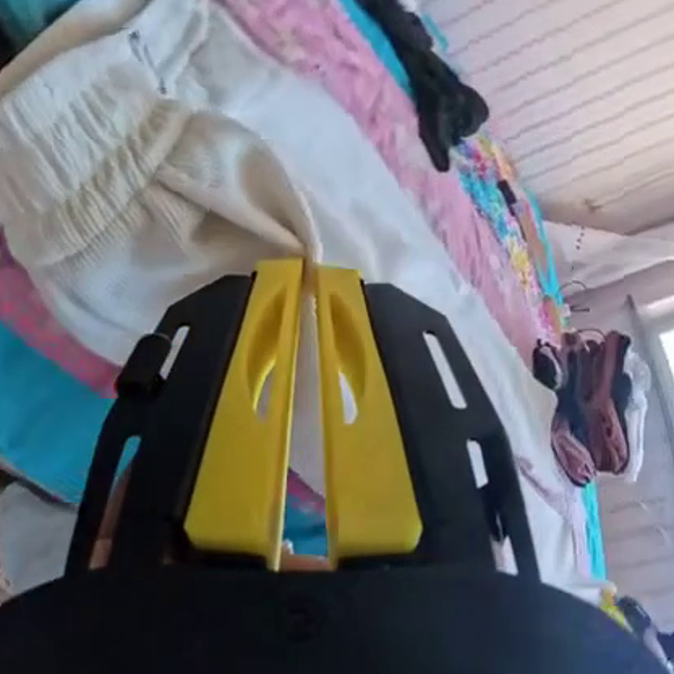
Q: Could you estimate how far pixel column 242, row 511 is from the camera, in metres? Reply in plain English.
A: The camera sees pixel column 242, row 511 at a depth of 0.07 metres.
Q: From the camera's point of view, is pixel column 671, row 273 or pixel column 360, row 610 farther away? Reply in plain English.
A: Looking at pixel column 360, row 610 and pixel column 671, row 273, the one further back is pixel column 671, row 273.
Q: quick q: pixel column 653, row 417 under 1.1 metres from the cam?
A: Nope.
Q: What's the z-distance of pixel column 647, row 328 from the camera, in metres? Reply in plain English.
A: The distance between the lens and pixel column 647, row 328 is 2.39 metres.
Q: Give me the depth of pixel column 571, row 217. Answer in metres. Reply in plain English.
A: As far as I can tell, pixel column 571, row 217 is 2.45 metres from the camera.
